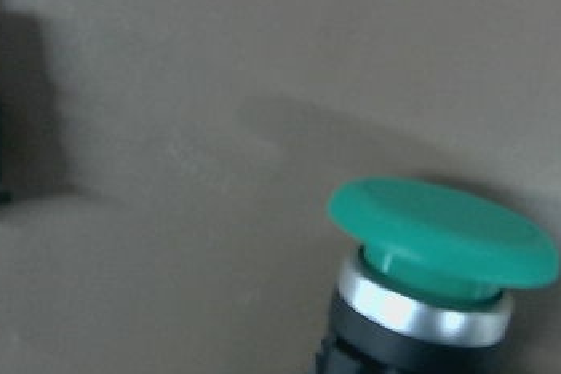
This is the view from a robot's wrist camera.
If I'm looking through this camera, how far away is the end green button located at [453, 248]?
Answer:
About 115 millimetres.
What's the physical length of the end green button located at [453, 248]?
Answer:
About 38 millimetres.
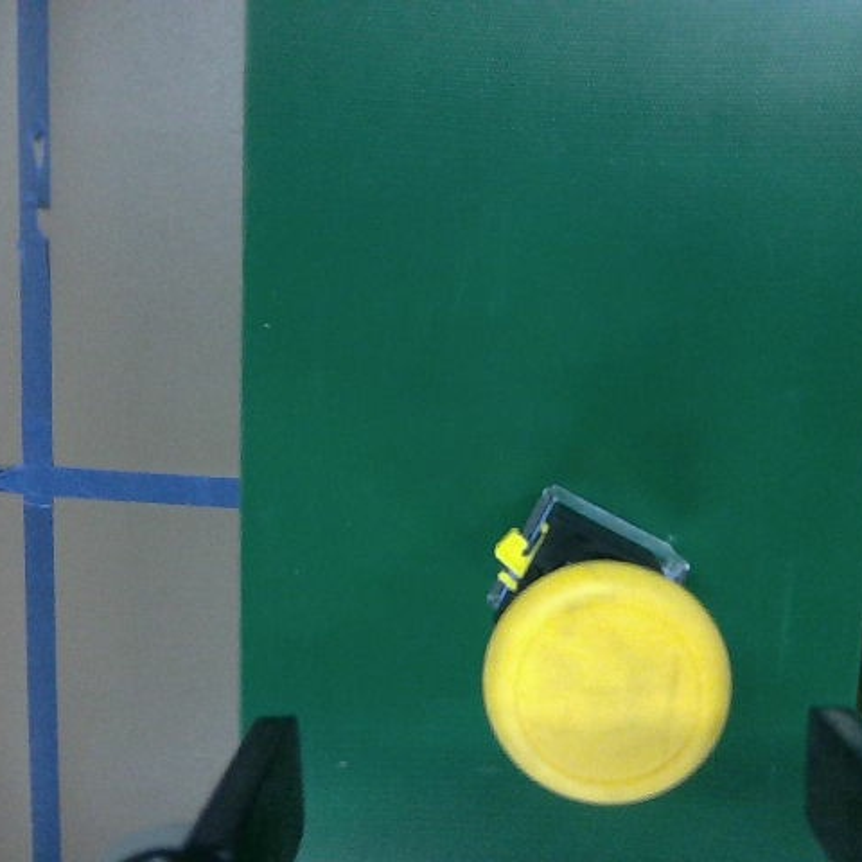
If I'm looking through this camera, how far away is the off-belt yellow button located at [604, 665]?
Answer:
About 146 millimetres.
